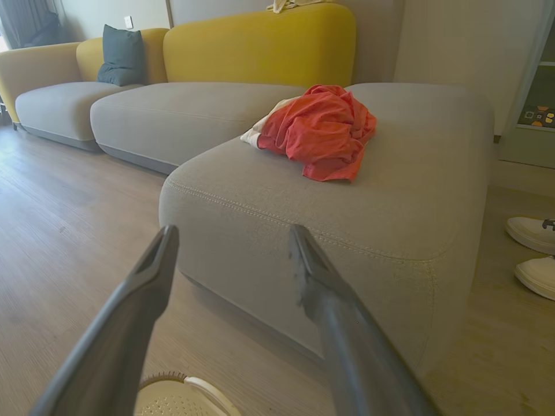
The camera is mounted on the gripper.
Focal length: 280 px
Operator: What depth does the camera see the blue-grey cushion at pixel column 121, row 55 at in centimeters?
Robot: 158.0 cm.
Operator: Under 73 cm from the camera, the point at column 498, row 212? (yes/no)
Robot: No.
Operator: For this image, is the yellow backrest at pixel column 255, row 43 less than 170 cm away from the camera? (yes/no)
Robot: Yes.
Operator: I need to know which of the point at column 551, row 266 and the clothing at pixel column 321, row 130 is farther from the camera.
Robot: The point at column 551, row 266 is the farther one.
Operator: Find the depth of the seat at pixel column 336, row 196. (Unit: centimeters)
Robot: That's 43.8 cm.
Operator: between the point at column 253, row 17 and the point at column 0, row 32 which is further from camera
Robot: Probably the point at column 0, row 32.
